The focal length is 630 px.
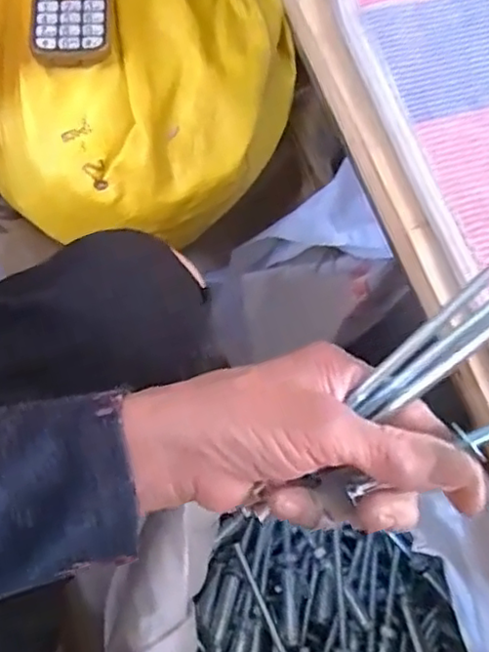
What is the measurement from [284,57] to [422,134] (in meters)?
0.170

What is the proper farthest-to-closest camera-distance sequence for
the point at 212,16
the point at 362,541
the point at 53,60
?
1. the point at 362,541
2. the point at 212,16
3. the point at 53,60

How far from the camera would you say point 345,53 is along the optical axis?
388 millimetres

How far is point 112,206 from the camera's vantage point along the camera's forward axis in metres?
0.455

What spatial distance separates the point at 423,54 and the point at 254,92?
128mm

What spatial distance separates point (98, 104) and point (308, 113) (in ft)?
0.615

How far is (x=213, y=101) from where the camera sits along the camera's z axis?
44.6 centimetres

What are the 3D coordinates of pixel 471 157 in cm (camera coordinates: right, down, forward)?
(11.9, -9.3, 36.2)

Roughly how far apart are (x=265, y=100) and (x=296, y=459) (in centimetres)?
30.3

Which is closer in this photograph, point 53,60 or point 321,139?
point 53,60

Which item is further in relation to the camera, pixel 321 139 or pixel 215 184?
pixel 321 139

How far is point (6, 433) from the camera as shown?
0.929ft

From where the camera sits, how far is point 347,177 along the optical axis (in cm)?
54.2

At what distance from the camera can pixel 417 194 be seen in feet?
1.163

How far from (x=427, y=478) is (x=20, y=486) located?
171 millimetres

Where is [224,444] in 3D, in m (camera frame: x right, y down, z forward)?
(-0.010, 0.048, 0.272)

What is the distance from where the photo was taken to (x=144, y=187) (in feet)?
1.482

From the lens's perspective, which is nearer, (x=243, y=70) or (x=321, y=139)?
(x=243, y=70)

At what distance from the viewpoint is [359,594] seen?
0.522 metres

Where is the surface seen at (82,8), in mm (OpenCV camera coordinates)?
(-116, -231, 427)

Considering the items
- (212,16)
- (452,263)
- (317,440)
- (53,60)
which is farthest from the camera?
(212,16)

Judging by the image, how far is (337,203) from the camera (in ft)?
1.790

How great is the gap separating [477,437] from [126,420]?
0.485 ft
